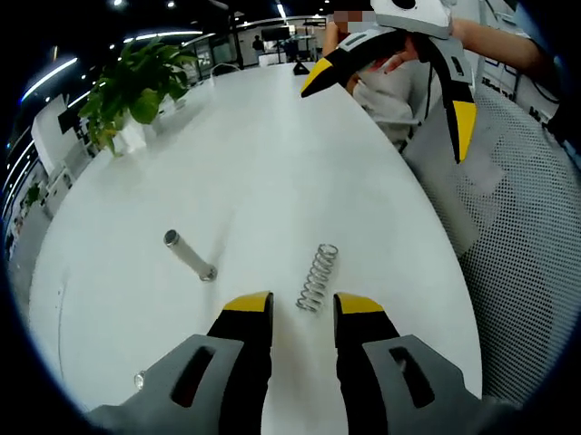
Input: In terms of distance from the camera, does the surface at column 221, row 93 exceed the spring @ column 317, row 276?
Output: yes
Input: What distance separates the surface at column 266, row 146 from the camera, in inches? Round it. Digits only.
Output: 11
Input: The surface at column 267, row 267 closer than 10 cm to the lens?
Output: no
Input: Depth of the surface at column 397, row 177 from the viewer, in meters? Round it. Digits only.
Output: 0.21
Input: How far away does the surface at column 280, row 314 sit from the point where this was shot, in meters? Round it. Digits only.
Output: 0.12
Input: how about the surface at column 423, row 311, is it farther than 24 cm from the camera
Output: no
